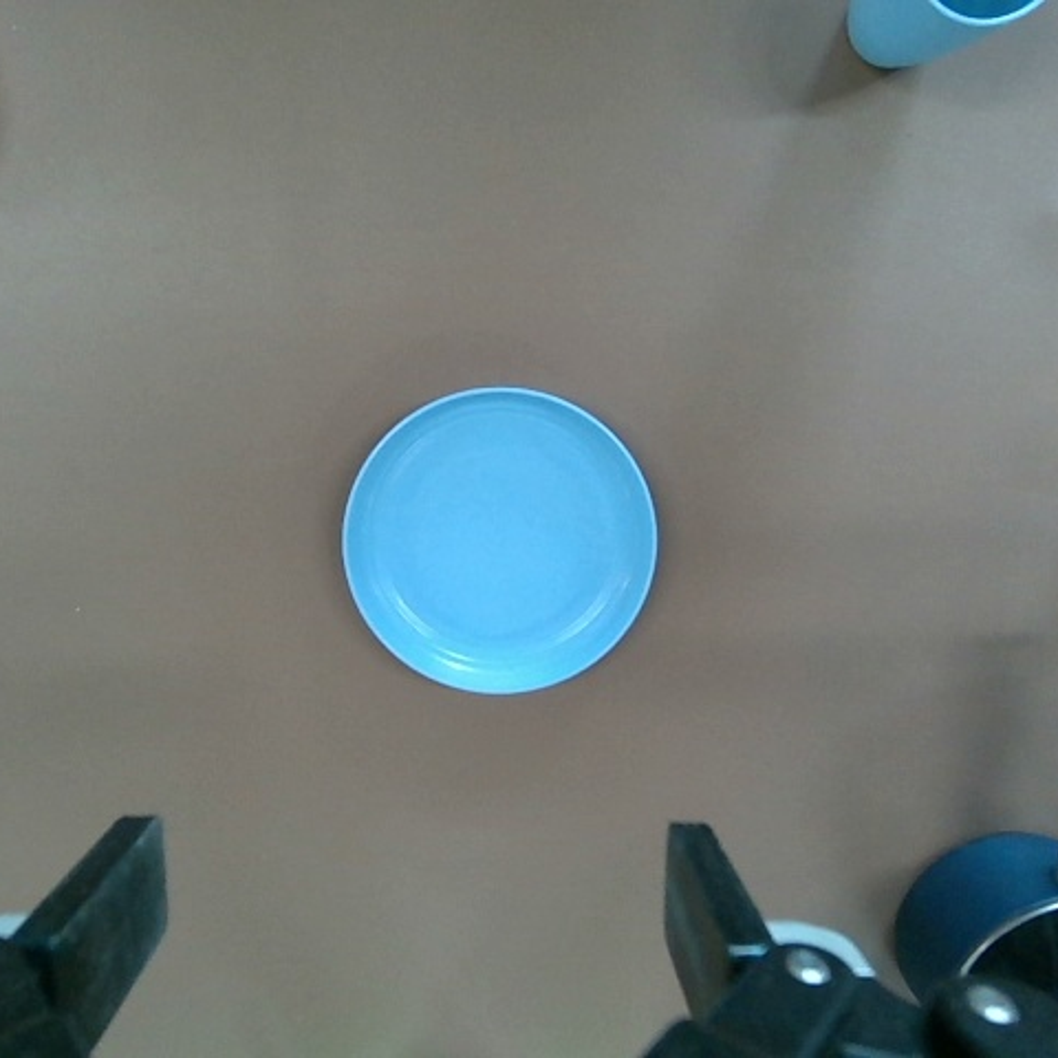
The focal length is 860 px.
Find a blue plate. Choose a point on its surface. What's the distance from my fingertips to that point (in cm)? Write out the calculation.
Where the fingertips would meet: at (423, 843), depth ≈ 16.4 cm
Blue plate: at (501, 541), depth ≈ 55.5 cm
Forward = object depth − fingertip depth = 55.5 − 16.4 = 39.1 cm
Right of the fingertips ≈ 2.5 cm
Down from the fingertips ≈ -5.4 cm
Total distance = √(forward² + right² + down²) = √(39.1² + 2.5² + (-5.4)²) = 39.6 cm
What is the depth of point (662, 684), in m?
0.579
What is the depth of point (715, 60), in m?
0.501
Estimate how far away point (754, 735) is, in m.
0.585
